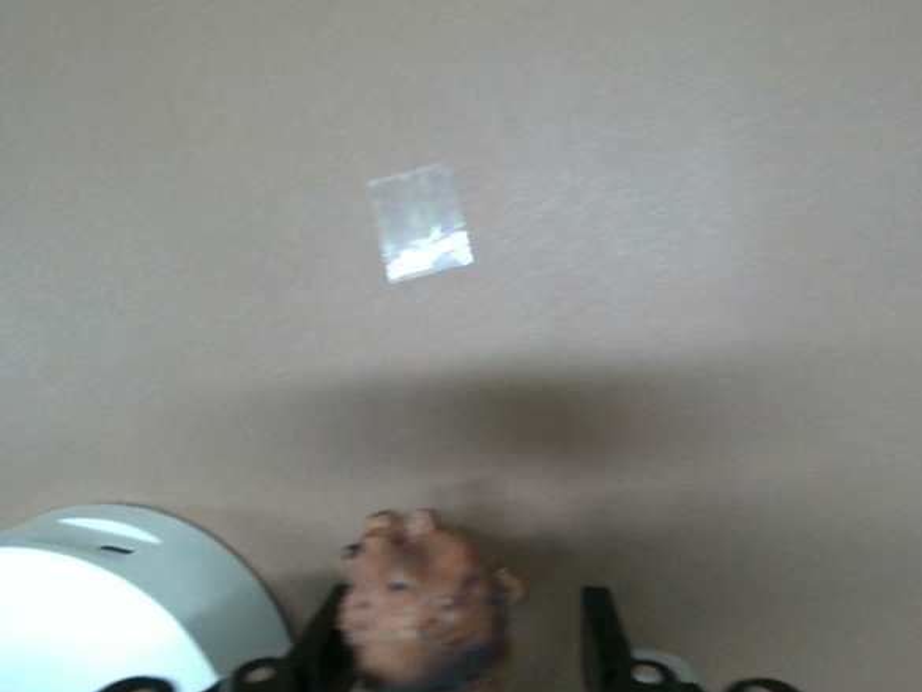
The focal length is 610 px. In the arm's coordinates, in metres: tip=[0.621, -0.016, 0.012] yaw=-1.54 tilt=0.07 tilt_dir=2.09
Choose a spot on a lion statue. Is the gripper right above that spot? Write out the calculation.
Lion statue: pixel (427, 618)
Going straight down, the gripper lands at: (470, 616)
Error right in the image ≈ -0.004 m
Error up in the image ≈ 0.019 m
Image right, in the arm's axes = (cos(yaw), sin(yaw)) = (cos(-1.54), sin(-1.54)) = (0.031, -1.000)
Image up, in the arm's axes = (-sin(yaw), cos(yaw)) = (1.000, 0.031)
Move = error right · image right + error up · image up = -0.004 · (0.031, -1.000) + 0.019 · (1.000, 0.031) = (0.019, 0.005) m
Target = tip + move = (0.621, -0.016) + (0.019, 0.005) = (0.640, -0.011) m
Length of the move = √(0.019² + 0.005²) = 0.01965 m
Lined up (within 0.02 m)? 0.01965 < 0.02, so yes
